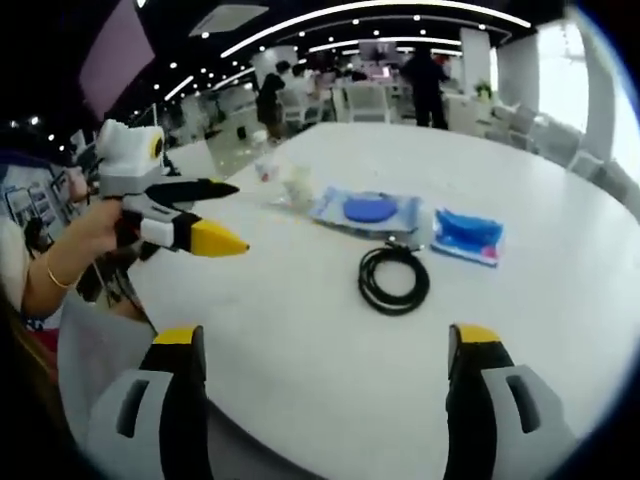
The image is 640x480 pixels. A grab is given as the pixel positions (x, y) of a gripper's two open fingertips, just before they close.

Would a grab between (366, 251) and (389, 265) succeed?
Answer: Yes

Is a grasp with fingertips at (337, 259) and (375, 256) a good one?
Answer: No

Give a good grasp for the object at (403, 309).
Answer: [[357, 251], [390, 272]]

